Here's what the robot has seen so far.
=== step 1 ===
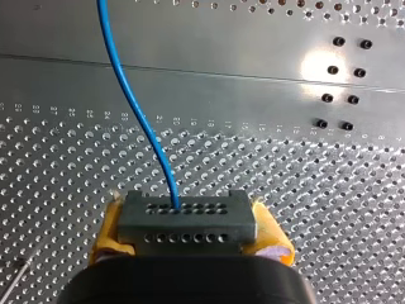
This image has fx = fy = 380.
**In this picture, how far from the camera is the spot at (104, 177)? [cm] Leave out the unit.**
45.3

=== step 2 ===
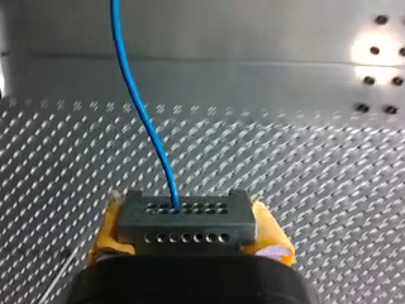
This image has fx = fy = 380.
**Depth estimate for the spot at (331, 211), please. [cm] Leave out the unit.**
47.5

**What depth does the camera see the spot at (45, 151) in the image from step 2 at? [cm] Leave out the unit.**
46.8

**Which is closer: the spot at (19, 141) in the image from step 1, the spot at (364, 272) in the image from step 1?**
spot at (19, 141) in the image from step 1

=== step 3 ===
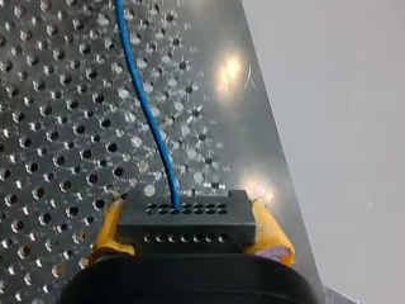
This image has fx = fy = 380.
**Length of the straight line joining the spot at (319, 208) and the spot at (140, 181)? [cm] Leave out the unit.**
14.8

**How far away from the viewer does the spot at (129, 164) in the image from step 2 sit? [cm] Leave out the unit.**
46.8

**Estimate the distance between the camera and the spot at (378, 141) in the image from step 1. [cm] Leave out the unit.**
46.1

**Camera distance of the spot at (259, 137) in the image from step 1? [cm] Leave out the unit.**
45.1

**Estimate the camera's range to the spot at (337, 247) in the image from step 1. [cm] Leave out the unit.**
50.0

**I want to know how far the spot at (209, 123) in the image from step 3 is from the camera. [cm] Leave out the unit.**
30.4

